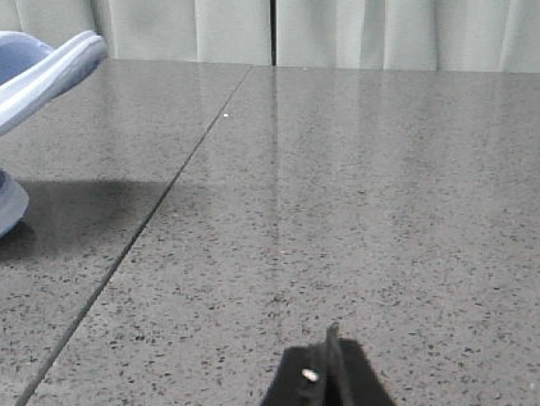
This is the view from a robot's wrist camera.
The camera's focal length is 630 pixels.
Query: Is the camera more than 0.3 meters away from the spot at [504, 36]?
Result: yes
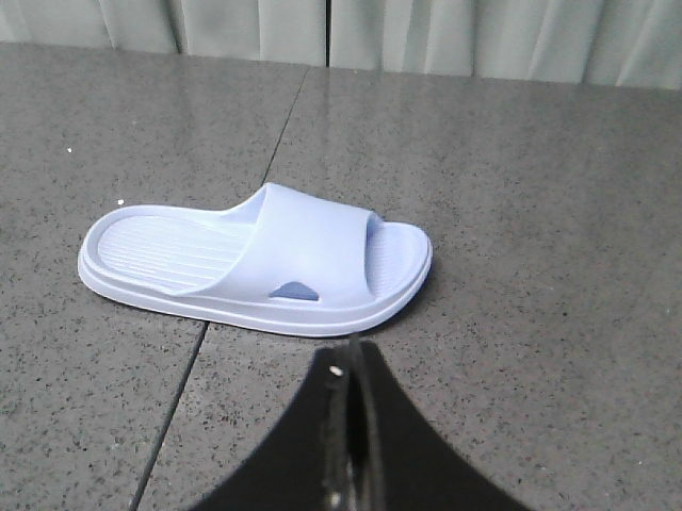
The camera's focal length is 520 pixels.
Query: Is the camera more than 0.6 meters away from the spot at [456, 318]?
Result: no
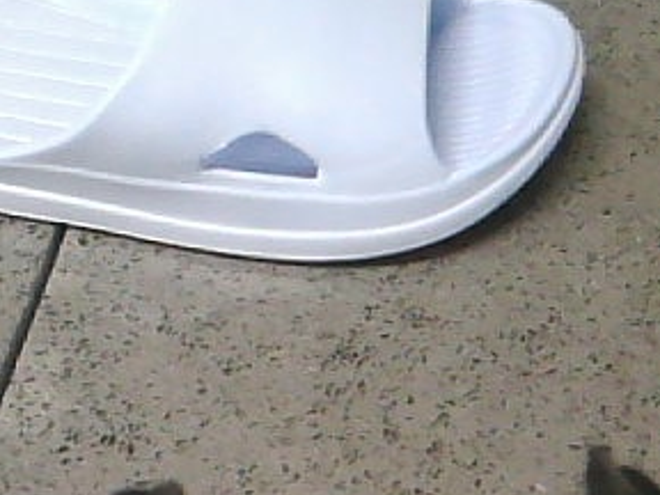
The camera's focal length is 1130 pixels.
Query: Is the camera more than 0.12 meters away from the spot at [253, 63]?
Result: yes
